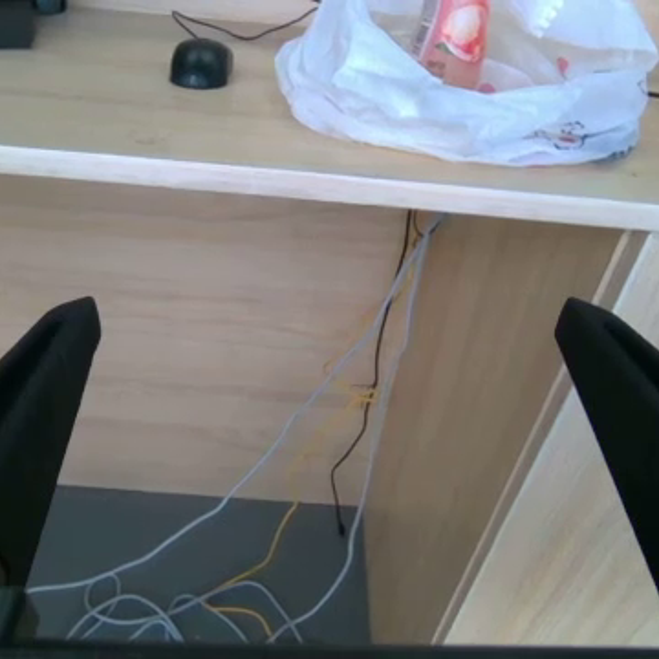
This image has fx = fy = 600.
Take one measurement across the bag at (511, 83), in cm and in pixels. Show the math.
True size ≈ 28.9 cm
Edge pixels: (279, 83), (645, 83)
Apparent size = 645 - 279 = 366 px
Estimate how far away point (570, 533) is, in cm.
58.7
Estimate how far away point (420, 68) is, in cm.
34.1
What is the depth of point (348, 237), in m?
0.909
